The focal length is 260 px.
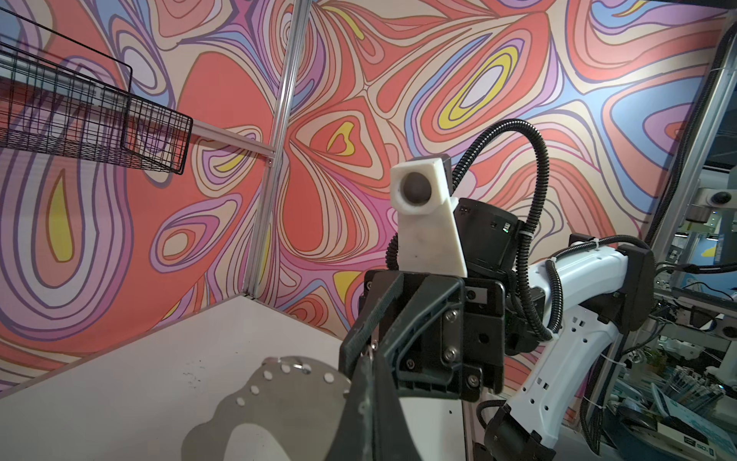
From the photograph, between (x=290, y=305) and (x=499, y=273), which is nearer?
(x=499, y=273)

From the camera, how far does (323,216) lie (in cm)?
82.2

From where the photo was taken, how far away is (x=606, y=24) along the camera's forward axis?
58.4 centimetres

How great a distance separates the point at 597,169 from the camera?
0.614 m

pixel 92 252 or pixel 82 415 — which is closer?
pixel 82 415

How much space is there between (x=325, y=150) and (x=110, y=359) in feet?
2.175

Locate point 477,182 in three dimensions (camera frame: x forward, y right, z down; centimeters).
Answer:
(68.3, 28.2, -10.9)

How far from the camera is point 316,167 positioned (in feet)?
2.688

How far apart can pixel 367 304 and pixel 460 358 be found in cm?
6.3

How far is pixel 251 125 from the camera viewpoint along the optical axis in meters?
0.757

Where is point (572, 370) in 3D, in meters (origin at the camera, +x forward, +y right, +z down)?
(0.380, 0.297, 0.199)

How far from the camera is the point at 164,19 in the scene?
504 mm

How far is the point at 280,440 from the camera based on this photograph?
0.325ft

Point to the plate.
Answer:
[279,398]

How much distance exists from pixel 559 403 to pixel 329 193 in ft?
2.246

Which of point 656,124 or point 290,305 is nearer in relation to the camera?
point 656,124

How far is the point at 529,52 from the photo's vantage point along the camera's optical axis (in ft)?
2.065

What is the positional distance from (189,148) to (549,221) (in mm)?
896
